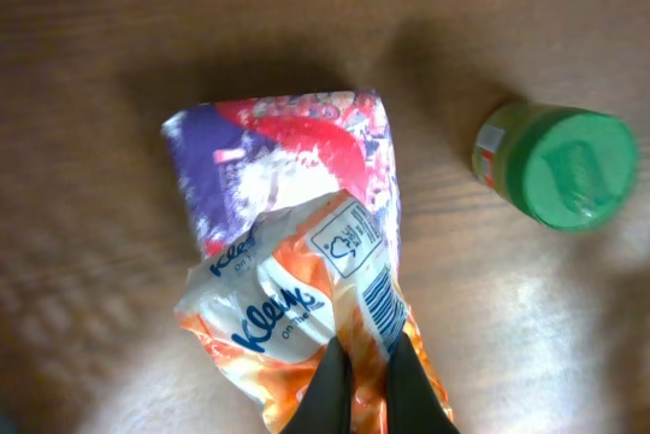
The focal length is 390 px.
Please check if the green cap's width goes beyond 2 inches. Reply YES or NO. YES
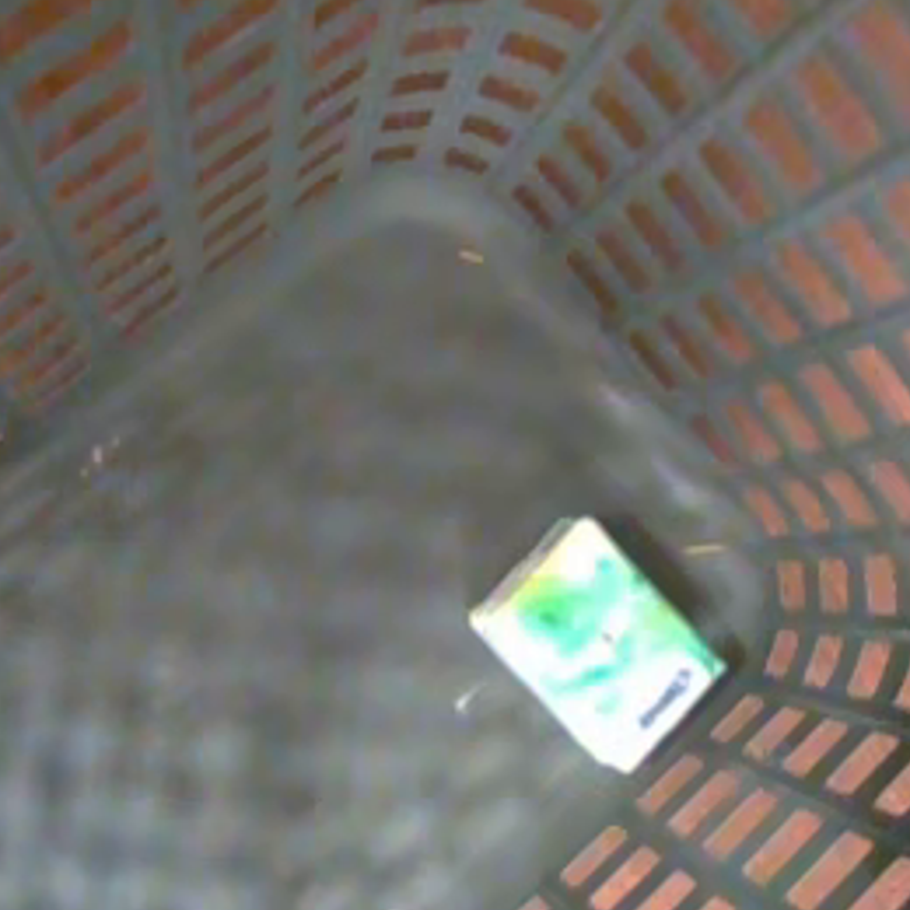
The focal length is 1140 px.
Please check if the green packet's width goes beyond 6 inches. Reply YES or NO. NO
